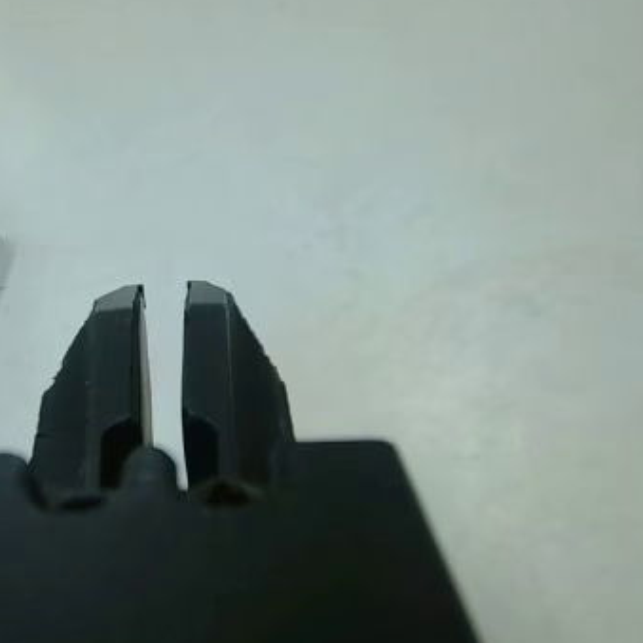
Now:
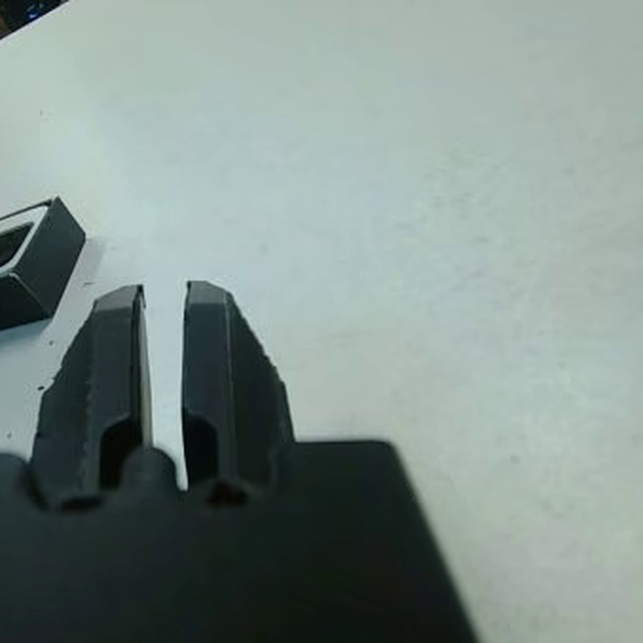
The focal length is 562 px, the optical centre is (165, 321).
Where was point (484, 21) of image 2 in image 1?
[371, 43]
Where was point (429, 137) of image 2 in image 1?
[318, 160]
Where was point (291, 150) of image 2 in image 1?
[195, 160]
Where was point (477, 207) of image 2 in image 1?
[353, 236]
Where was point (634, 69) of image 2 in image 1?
[491, 109]
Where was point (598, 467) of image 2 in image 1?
[432, 482]
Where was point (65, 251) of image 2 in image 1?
out of view
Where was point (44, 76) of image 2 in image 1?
out of view
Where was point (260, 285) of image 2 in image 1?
[165, 300]
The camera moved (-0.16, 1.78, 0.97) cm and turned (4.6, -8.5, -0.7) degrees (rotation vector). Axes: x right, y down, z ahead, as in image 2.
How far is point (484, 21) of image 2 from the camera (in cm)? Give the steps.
Same point in image 1: (371, 43)
Lens distortion: small
Without the rotation = (371, 43) rotated by (-4.6, 8.5, 0.7) degrees = (465, 84)
Shift in y = 84 − 21 = 63 px
Pixels from centre = 84 − 321 = -237 px
Depth = (focal length × move down − pixels from centre × move ahead) ÷ shift = (562 × 1.78 − (-237) × 0.97) ÷ 63 = (1000.36 − (-229.89)) ÷ 63 = 1230.25 ÷ 63 = 19.5 cm
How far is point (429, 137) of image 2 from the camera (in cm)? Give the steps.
Same point in image 1: (318, 160)
Lens distortion: small
Without the rotation = (318, 160) rotated by (-4.6, 8.5, 0.7) degrees = (410, 203)
Shift in y = 203 − 137 = 66 px
Pixels from centre = 203 − 321 = -118 px
Depth = (focal length × move down − pixels from centre × move ahead) ÷ shift = (562 × 1.78 − (-118) × 0.97) ÷ 66 = (1000.36 − (-114.46)) ÷ 66 = 1114.82 ÷ 66 = 16.9 cm
